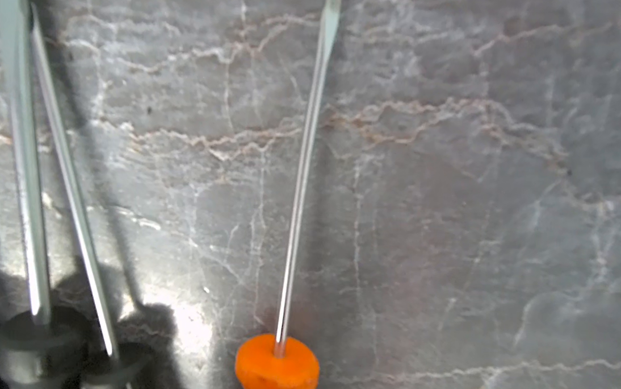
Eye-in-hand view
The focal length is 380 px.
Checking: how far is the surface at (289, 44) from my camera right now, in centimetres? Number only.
8.3
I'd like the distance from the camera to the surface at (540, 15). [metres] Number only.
0.084
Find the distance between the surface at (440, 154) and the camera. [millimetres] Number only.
89
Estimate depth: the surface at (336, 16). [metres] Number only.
0.082
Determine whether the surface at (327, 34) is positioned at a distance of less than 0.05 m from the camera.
No.
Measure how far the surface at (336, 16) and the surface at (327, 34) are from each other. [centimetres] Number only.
0.3
